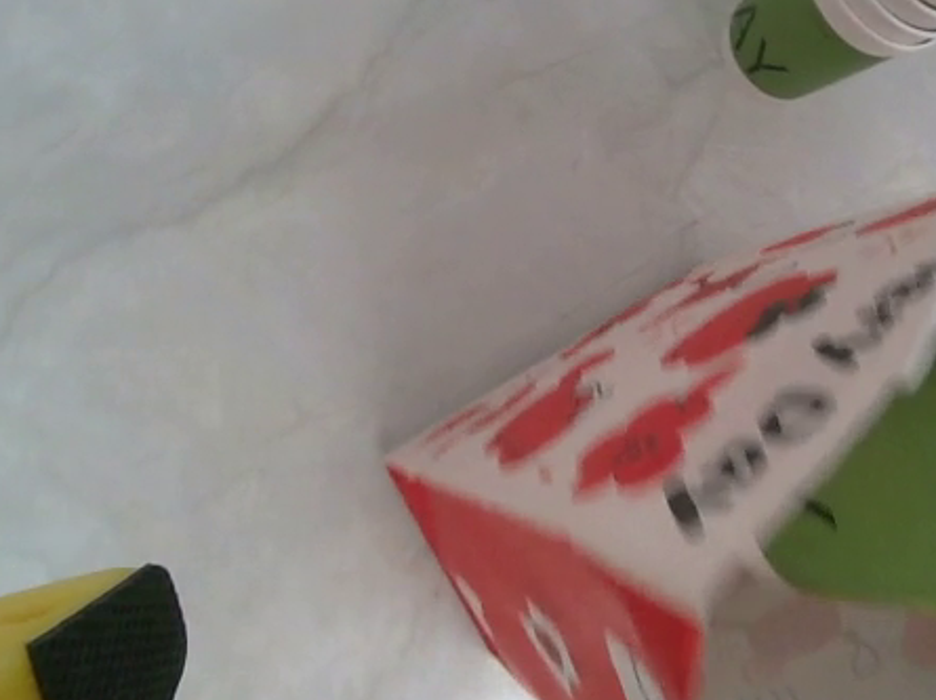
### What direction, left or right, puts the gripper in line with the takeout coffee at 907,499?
Right

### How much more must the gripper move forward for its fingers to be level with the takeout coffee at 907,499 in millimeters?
83mm

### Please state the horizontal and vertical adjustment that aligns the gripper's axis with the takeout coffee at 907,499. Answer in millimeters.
Right: 76mm / down: 53mm

